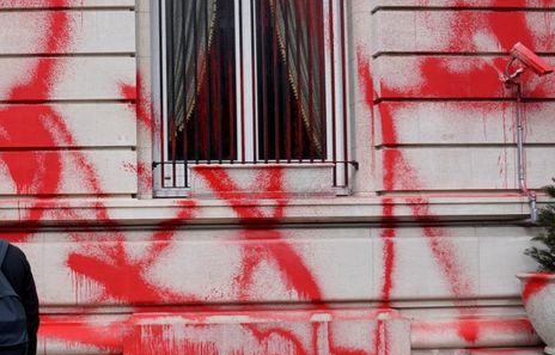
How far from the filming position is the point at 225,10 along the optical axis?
384 inches

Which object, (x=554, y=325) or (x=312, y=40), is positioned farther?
(x=312, y=40)

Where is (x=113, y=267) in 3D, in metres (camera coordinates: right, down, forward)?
(-1.64, 0.89, 8.85)

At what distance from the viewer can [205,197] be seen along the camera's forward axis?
9.33 metres

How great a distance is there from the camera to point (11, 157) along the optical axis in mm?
8937

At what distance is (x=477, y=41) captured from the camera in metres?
9.57

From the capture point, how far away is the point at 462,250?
30.5ft

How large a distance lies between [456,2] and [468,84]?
87 cm

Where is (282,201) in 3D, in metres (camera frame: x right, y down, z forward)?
(0.05, 0.24, 9.03)

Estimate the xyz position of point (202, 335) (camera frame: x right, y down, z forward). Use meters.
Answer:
(-0.71, 1.50, 8.51)

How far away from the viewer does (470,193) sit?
9514 millimetres

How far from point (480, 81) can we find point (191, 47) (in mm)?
3086

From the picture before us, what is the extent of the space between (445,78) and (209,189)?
2.74m

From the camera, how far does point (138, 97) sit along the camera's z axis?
9.29 m

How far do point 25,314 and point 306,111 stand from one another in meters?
5.13

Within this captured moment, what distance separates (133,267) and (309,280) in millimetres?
1765

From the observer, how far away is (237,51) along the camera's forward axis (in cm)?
974

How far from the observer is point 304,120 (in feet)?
32.1

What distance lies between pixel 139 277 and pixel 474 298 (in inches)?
134
